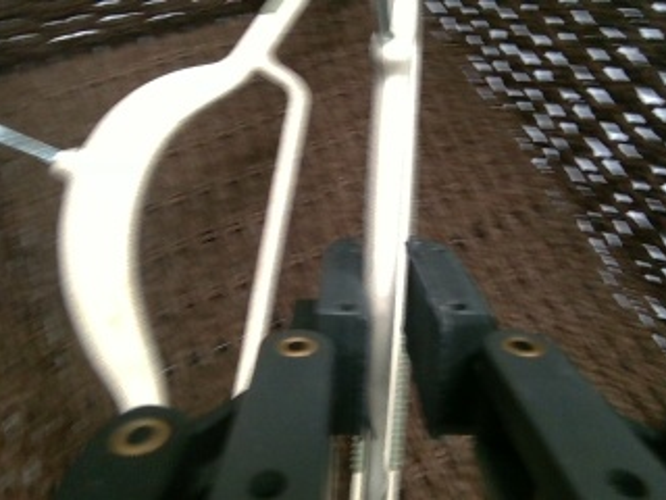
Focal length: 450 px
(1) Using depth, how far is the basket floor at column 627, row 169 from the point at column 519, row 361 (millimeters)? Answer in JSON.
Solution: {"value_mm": 170}
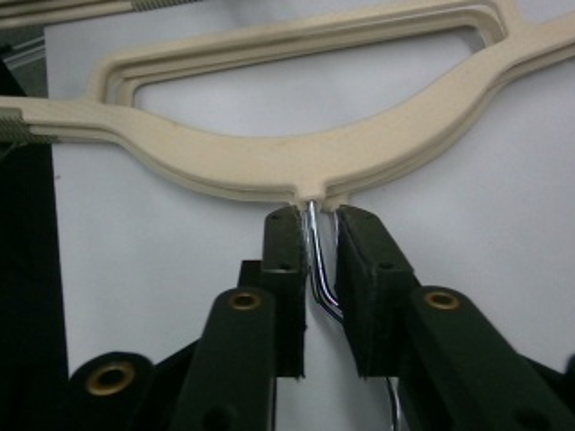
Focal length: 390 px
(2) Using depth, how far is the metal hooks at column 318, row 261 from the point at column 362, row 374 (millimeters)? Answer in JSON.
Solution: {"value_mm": 28}
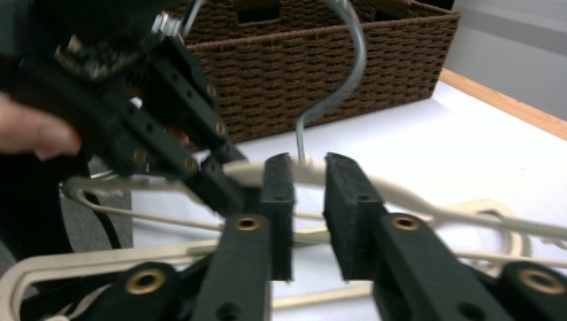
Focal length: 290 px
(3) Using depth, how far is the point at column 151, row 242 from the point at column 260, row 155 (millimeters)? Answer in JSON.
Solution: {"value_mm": 147}
